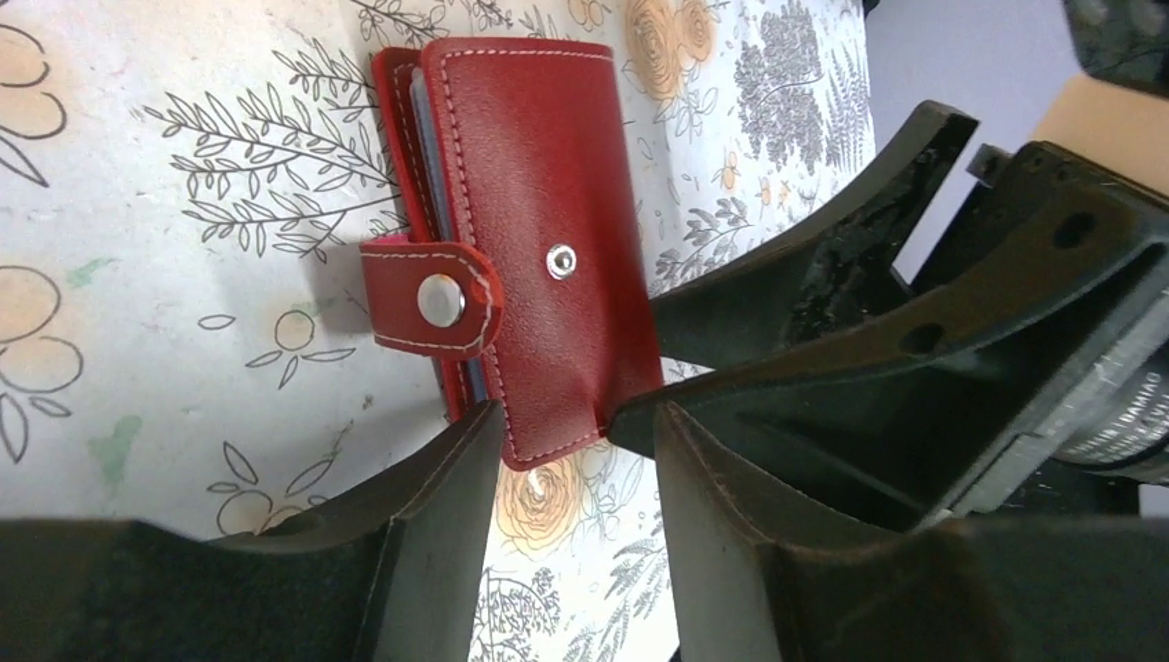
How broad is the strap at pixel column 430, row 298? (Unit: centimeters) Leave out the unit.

2.2

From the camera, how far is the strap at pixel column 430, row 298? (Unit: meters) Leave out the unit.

0.114

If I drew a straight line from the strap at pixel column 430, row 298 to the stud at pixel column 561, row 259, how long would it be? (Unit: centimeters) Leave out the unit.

4.5

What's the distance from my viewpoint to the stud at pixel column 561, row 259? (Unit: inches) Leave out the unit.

5.9

